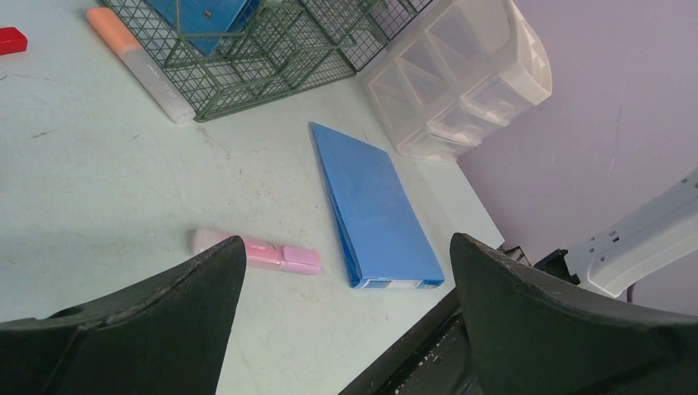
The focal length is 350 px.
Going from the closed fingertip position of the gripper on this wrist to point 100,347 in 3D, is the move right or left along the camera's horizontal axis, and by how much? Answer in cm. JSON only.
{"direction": "left", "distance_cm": 4.3}

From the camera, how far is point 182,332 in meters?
0.093

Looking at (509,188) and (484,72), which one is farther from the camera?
(509,188)

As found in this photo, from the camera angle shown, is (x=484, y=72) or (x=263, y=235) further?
(x=484, y=72)

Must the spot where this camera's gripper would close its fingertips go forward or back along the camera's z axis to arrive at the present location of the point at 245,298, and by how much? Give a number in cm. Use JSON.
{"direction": "forward", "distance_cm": 13.3}

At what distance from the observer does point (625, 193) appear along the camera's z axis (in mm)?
678

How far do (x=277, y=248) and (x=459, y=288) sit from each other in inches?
7.98

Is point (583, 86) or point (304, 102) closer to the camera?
point (304, 102)

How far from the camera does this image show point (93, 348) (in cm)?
6.1

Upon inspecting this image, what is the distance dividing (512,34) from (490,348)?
499 mm

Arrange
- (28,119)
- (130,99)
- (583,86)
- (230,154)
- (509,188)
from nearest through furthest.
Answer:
(28,119)
(130,99)
(230,154)
(583,86)
(509,188)

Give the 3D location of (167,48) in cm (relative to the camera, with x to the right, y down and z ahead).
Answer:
(-18.7, -15.3, 35.7)

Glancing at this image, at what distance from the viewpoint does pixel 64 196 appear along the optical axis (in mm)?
229

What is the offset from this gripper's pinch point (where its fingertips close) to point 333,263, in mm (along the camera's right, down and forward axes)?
(-16, 50, 221)

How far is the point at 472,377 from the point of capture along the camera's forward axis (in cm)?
43.0

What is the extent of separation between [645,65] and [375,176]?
0.555 m

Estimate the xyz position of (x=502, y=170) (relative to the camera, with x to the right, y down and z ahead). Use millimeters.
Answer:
(345, -65, 802)

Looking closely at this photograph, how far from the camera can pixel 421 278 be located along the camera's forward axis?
436mm

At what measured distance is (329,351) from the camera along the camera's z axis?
312 mm

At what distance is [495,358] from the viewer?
10.4cm

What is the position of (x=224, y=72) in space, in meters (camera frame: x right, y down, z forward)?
(-0.143, -0.143, 0.399)

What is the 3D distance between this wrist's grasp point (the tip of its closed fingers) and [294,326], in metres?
0.182

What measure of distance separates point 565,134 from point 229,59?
2.165 ft

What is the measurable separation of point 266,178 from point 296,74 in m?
0.205

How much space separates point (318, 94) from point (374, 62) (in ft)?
0.559

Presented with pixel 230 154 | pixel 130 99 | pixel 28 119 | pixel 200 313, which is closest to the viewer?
pixel 200 313

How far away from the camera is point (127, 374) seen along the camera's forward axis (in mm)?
70
